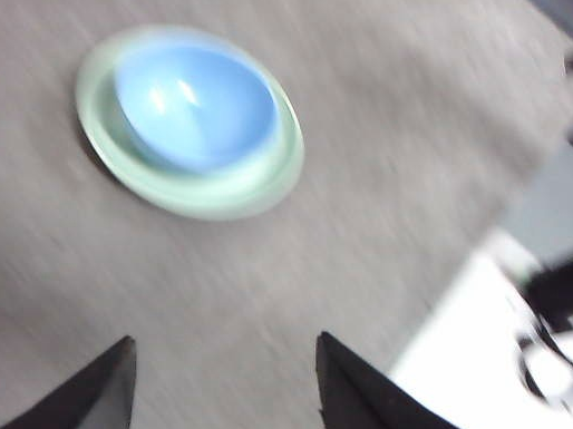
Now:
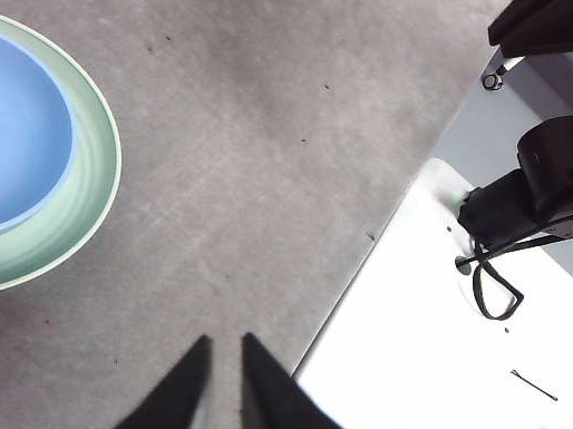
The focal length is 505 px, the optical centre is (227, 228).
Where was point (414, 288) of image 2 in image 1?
[473, 364]
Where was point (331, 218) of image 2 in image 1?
[390, 292]
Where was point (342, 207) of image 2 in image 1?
[401, 281]
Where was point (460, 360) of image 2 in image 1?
out of view
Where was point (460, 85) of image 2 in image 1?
[529, 159]
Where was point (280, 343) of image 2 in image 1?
hidden
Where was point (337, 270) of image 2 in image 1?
[394, 343]
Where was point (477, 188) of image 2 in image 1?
[543, 266]
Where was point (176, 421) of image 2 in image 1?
on the gripper
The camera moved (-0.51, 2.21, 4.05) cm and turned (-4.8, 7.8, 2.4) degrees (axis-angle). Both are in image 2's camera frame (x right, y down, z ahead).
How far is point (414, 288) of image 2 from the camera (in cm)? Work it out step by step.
In image 1: (473, 364)
Lens distortion: small
With the camera's turn undone = (473, 364) rotated by (4.8, -7.8, -2.4) degrees = (393, 305)
Shift in x = 393 - 414 = -21 px
Pixels from centre = 393 - 227 = 166 px
Depth = (focal length × move right - pixels from centre × move ahead) / shift = (505 × (-0.51) - 166 × 4.05) / (-21) = (-257.55 - 672.3) / (-21) = -929.85 / (-21) = 44.3 cm
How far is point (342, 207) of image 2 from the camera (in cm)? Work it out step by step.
In image 1: (401, 281)
Lens distortion: small
With the camera's turn undone = (401, 281) rotated by (4.8, -7.8, -2.4) degrees = (328, 232)
Shift in y = 232 - 207 = 25 px
Pixels from centre = 232 - 228 = 4 px
Depth = (focal length × move down - pixels from centre × move ahead) / shift = (505 × 2.21 - 4 × 4.05) / 25 = (1116.05 - 16.2) / 25 = 1099.85 / 25 = 44.0 cm
